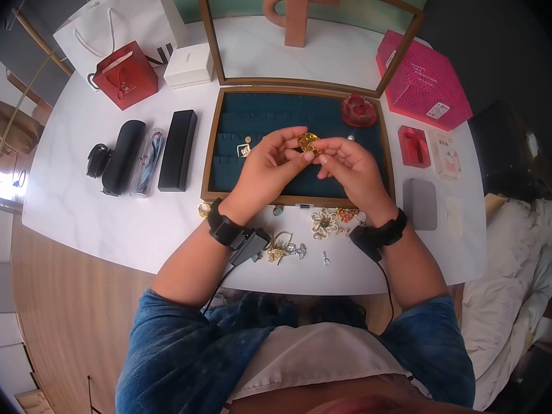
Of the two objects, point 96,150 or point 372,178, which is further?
point 96,150

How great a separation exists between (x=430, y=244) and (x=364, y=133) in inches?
11.35

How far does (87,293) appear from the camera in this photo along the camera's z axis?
1.054 m

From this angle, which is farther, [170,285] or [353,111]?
[353,111]

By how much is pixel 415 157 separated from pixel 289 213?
29.6cm

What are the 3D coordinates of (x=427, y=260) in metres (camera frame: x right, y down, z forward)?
(0.260, 0.091, 0.288)

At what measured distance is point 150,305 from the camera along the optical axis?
0.823ft

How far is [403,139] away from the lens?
38.7 cm

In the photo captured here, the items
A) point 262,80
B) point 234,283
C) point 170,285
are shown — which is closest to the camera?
point 170,285

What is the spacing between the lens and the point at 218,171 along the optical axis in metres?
0.367

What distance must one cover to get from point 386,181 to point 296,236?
203 mm

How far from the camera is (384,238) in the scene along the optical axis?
12.19 inches

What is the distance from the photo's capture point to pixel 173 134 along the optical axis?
0.369 meters

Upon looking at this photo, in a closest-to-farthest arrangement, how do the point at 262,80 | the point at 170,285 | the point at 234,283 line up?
the point at 170,285, the point at 234,283, the point at 262,80

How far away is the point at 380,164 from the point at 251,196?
0.267 metres

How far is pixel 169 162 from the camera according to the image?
35.7cm

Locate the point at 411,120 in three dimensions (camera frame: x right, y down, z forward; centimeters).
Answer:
(35.3, -22.3, 43.5)

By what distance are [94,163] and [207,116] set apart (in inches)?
11.51

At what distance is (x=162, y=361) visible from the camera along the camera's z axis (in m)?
0.165

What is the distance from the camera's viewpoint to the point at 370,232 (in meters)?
0.319

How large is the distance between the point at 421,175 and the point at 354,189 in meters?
0.238

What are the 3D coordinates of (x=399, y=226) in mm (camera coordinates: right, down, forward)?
(193, 31, 290)
